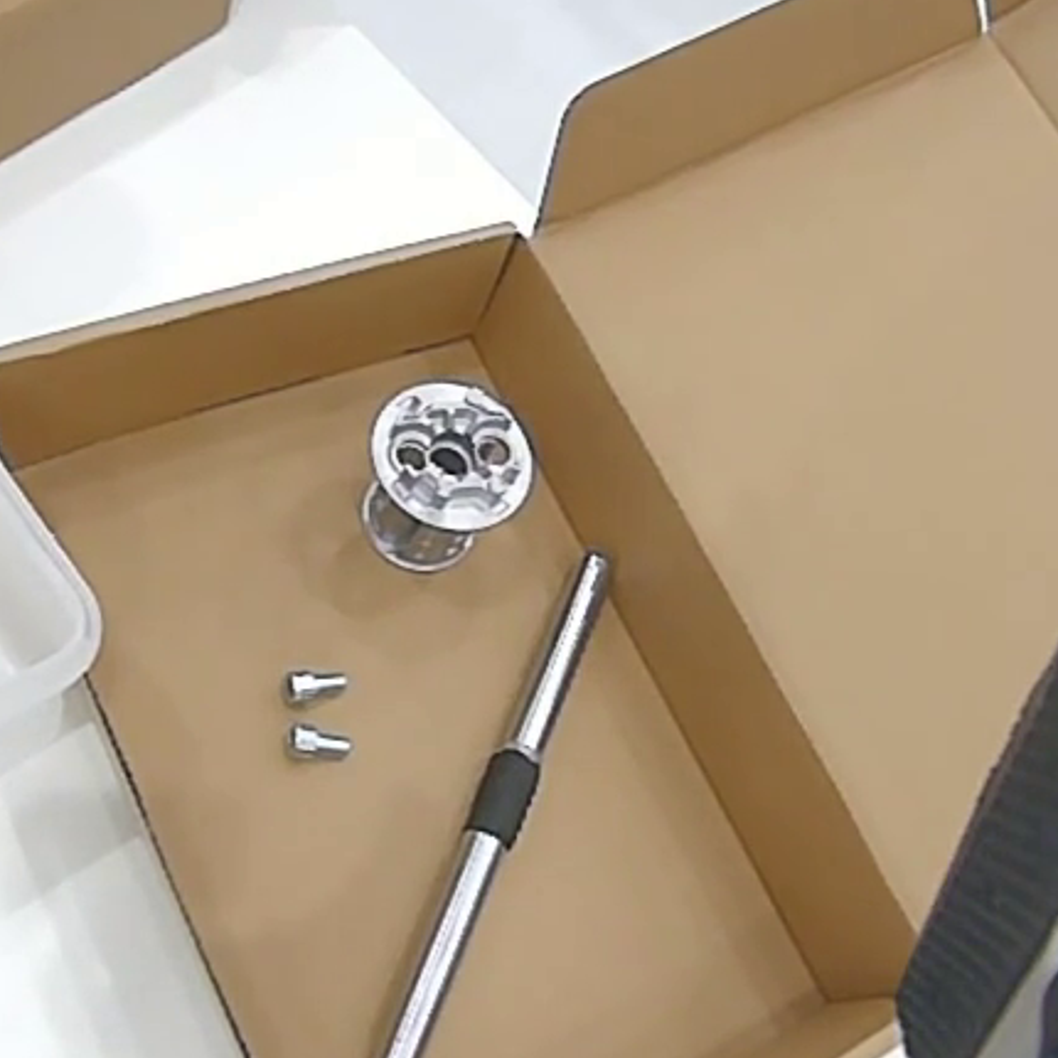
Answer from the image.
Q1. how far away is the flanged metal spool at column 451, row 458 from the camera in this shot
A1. About 424 mm from the camera.

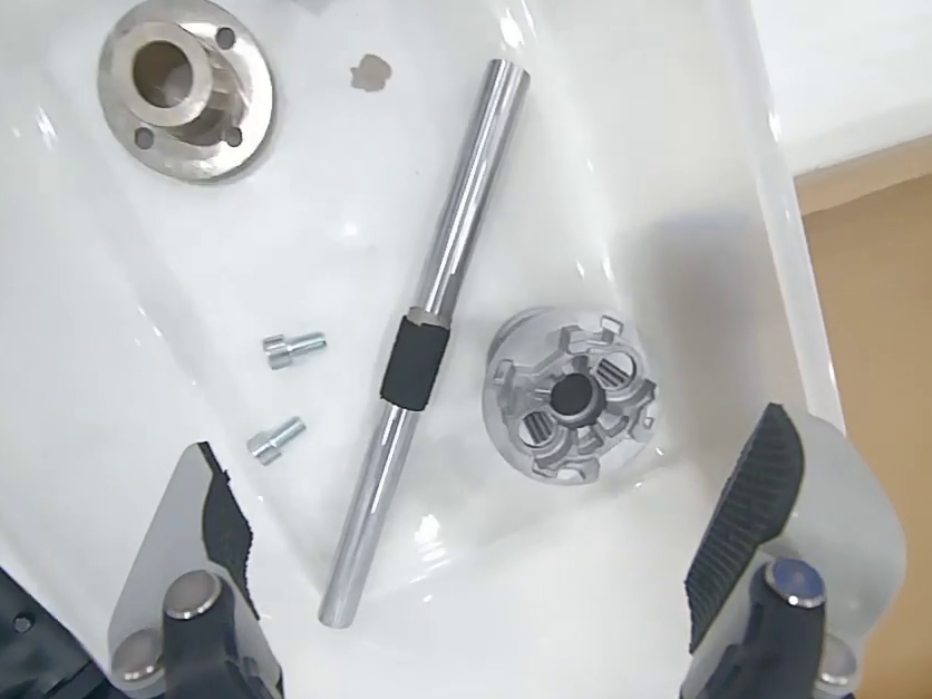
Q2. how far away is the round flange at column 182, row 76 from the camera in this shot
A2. About 167 mm from the camera.

